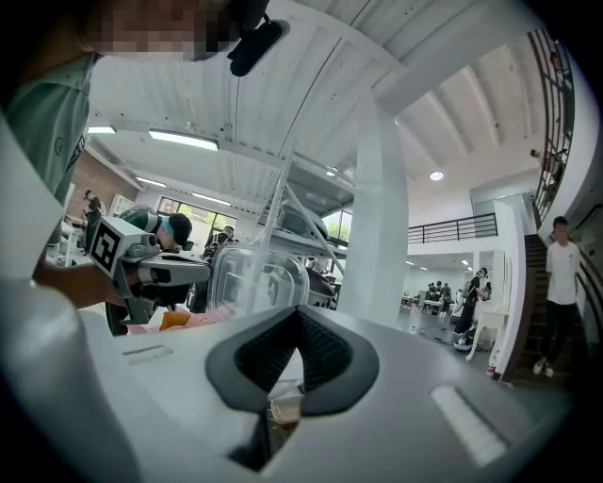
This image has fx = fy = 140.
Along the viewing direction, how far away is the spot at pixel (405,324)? approx. 107.2 inches
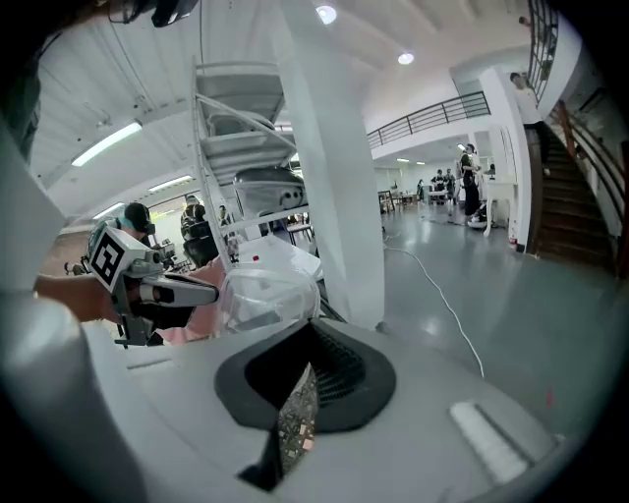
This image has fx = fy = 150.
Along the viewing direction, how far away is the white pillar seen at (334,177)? approx. 19.9 inches
